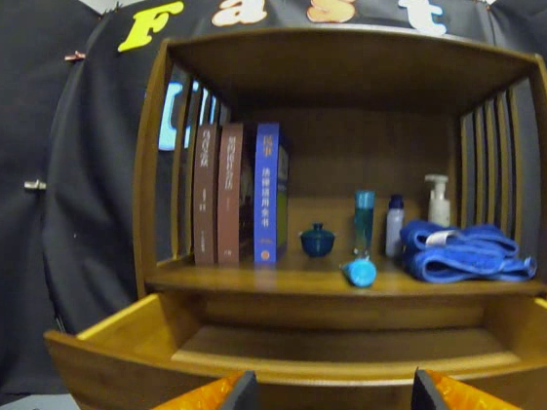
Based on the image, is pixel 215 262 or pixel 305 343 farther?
pixel 215 262

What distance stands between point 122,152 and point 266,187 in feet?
2.67

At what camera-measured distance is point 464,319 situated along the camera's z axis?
40.0 cm

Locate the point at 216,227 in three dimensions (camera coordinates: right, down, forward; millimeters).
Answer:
(-97, 41, 535)

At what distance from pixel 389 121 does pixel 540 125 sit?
1.234 ft

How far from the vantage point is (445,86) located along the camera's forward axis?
48.4 cm

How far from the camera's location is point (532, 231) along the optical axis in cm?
76.5

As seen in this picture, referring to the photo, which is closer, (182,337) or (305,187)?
(182,337)

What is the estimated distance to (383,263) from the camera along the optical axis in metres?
0.50

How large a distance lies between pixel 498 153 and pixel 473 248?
0.836ft

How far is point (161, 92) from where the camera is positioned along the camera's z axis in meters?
0.39

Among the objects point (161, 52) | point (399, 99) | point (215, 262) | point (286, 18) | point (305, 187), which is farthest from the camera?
point (286, 18)

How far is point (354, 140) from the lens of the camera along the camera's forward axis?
2.222 feet

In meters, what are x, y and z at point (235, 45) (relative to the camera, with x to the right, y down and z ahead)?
(-0.068, -0.268, 0.410)

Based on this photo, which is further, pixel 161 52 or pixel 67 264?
pixel 67 264

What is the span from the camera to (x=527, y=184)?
0.79 metres

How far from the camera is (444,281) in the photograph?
33.7 cm

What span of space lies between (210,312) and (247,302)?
68 millimetres

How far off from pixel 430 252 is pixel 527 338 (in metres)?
0.19

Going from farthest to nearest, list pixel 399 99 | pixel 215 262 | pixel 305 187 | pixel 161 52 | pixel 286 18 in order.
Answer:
pixel 286 18 > pixel 305 187 > pixel 399 99 > pixel 215 262 > pixel 161 52

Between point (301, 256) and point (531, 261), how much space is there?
1.307 feet

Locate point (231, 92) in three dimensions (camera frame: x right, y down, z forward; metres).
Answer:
(-0.092, -0.259, 0.600)

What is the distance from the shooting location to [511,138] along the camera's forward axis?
1.360 feet
